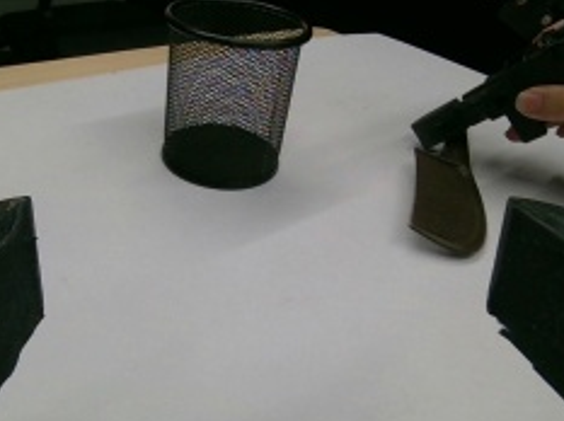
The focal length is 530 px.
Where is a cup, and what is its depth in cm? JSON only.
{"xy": [231, 119], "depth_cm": 31.6}
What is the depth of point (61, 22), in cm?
121.9
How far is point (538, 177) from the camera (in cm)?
41.6
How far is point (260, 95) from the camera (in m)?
0.309
